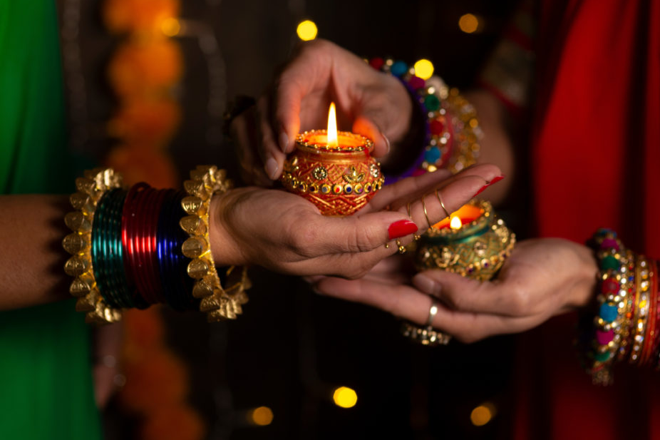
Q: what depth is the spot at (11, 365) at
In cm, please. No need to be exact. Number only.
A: 60
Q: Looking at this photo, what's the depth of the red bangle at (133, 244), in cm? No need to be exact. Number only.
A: 55
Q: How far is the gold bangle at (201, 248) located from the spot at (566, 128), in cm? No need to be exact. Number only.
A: 29
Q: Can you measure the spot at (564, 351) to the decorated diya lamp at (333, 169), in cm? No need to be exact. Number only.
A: 26
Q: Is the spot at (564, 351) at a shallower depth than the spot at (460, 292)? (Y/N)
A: N
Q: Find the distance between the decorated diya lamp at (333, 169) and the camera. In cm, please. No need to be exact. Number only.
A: 54
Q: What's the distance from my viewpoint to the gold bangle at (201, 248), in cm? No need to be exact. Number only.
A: 54
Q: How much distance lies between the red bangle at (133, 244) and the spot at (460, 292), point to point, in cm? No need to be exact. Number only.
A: 19
